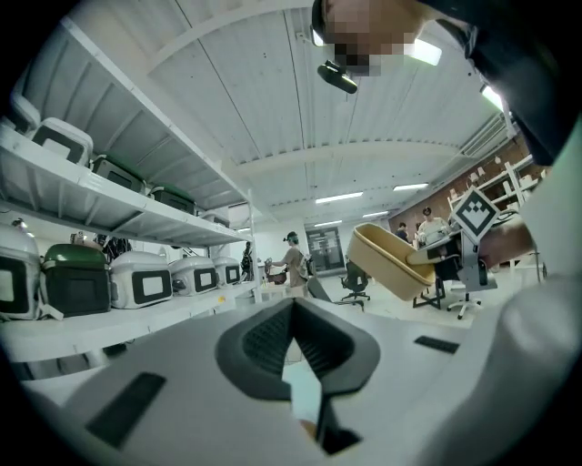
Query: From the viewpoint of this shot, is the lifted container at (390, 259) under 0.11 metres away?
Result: no
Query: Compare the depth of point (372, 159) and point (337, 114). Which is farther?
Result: point (372, 159)
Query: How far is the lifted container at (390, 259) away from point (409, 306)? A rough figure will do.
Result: 2.7 metres
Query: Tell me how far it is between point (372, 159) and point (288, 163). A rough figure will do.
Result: 1.7 metres
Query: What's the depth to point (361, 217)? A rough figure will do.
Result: 5.1 metres
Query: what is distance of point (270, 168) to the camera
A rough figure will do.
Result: 2.1 metres
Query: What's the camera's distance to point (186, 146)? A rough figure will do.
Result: 0.6 metres
